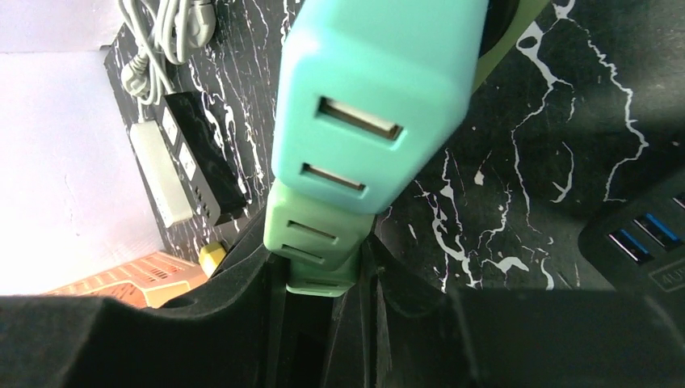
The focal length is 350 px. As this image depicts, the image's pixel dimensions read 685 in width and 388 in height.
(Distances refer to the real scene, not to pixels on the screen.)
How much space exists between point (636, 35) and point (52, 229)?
0.82 m

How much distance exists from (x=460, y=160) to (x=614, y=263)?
0.277 feet

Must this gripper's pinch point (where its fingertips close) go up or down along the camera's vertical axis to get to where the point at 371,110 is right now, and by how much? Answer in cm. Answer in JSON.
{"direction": "up", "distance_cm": 3.3}

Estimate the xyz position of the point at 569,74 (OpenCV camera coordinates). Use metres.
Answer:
(0.092, -0.050, 0.141)

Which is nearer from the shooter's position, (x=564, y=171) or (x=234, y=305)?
(x=234, y=305)

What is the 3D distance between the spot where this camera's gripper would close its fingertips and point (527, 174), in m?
0.10

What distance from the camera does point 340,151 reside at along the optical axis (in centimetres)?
7.0

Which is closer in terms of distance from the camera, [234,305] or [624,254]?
[234,305]

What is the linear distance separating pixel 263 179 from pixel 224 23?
0.15 metres

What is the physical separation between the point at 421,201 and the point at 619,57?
11.5cm

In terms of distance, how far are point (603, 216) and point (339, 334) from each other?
12.9 cm

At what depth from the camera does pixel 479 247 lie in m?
0.19

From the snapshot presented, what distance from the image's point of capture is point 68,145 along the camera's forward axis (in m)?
0.64

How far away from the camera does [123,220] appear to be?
2.324 feet

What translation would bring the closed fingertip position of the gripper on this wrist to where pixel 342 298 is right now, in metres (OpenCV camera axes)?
(0.007, 0.039, 0.046)

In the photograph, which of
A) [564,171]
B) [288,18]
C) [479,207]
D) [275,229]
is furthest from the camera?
[288,18]

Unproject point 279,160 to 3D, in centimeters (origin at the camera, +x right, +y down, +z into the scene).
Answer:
(-1.4, -0.8, 7.9)

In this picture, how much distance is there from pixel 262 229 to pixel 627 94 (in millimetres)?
171

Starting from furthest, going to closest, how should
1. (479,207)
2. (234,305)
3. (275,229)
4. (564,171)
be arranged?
(479,207), (564,171), (275,229), (234,305)

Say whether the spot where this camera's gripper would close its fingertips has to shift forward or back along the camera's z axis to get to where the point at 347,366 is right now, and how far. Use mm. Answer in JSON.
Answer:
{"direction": "forward", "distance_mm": 23}

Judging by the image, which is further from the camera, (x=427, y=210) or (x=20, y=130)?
(x=20, y=130)

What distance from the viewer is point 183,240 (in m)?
0.60

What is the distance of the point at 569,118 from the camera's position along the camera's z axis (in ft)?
0.48

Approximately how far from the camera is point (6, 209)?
1.938ft

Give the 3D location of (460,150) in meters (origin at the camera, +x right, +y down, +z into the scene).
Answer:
(0.062, -0.025, 0.186)

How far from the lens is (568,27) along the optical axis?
0.14m

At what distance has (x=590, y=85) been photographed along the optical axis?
13.7cm
